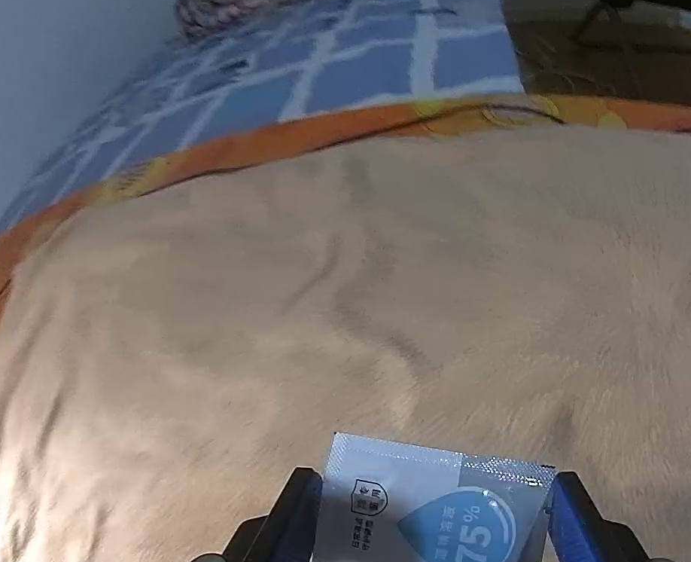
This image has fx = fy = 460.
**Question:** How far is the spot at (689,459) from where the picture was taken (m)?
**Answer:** 0.129 metres.

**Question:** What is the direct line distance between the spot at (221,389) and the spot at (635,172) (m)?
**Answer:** 0.264 metres.

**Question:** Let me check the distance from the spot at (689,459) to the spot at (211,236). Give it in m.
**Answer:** 0.298 metres.

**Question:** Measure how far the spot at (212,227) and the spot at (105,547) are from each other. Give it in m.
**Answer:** 0.211 metres.

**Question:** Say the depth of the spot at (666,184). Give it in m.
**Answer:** 0.224 metres.

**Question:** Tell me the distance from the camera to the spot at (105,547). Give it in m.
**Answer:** 0.183 metres.

